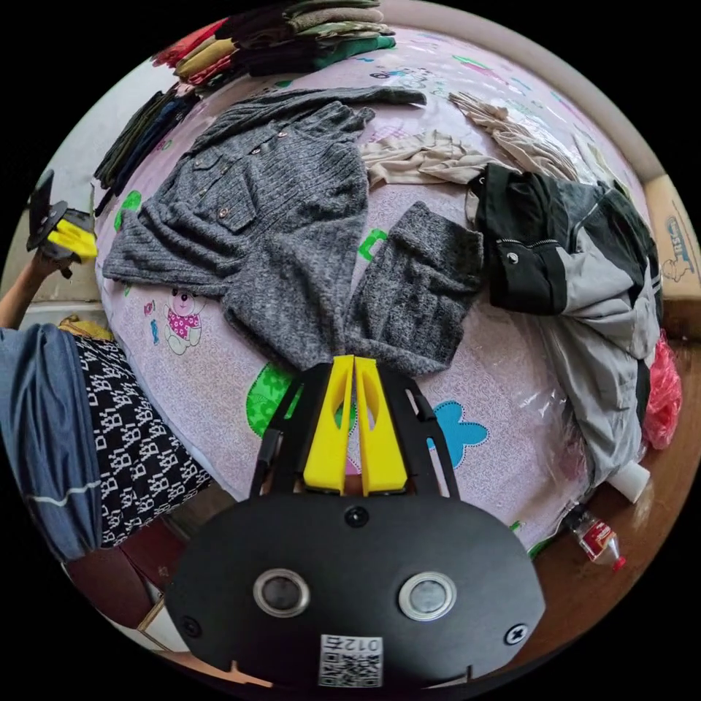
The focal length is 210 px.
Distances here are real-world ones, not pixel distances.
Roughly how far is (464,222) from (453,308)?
135 millimetres

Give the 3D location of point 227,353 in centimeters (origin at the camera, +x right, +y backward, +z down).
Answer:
(-19.1, -27.9, -0.8)

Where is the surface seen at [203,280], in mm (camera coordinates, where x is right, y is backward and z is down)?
(-235, -259, -123)

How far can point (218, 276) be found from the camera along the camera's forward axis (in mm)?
261

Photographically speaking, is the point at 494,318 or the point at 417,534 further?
the point at 494,318

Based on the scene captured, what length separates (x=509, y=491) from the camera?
266 mm

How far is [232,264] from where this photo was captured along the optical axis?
0.251 metres

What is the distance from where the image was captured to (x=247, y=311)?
0.809 ft

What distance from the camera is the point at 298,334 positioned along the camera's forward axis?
250 millimetres

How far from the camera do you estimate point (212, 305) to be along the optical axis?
10.81 inches

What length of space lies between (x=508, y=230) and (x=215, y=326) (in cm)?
43.4

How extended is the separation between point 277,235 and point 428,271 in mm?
206

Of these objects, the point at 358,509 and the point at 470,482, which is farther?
the point at 470,482

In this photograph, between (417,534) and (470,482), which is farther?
(470,482)

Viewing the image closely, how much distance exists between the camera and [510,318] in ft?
0.786

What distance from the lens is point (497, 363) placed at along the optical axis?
24.9 cm

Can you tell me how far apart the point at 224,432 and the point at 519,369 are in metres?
0.468

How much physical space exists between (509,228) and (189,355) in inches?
20.03

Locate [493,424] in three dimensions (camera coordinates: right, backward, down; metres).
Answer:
(0.210, -0.258, 0.098)

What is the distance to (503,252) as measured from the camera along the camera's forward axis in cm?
17.4

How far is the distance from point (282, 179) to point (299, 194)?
1.99 inches
